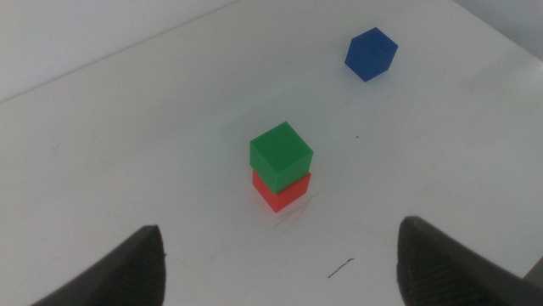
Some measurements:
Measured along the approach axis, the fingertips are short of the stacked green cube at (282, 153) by 0.278 m.
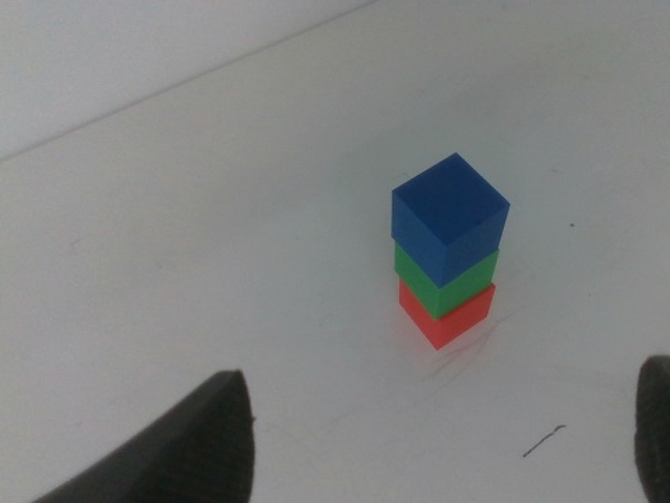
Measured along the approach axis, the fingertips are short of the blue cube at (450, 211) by 0.252 m.
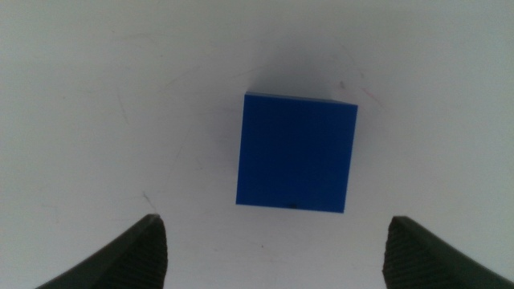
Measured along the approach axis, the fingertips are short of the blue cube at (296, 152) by 0.054 m.
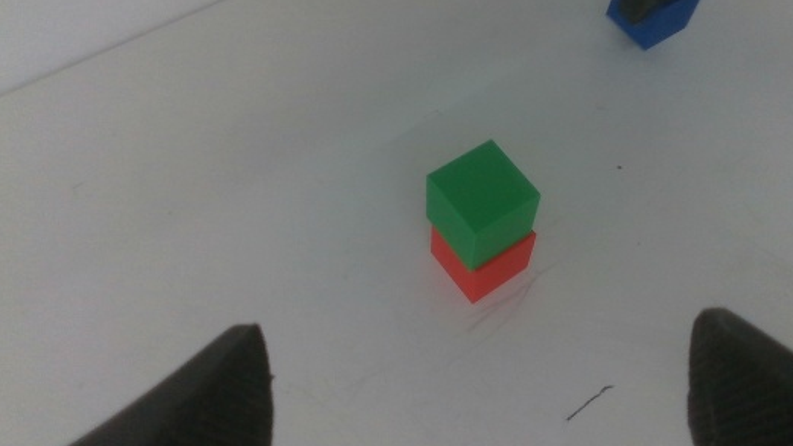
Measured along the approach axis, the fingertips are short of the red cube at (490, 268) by 0.300 m.
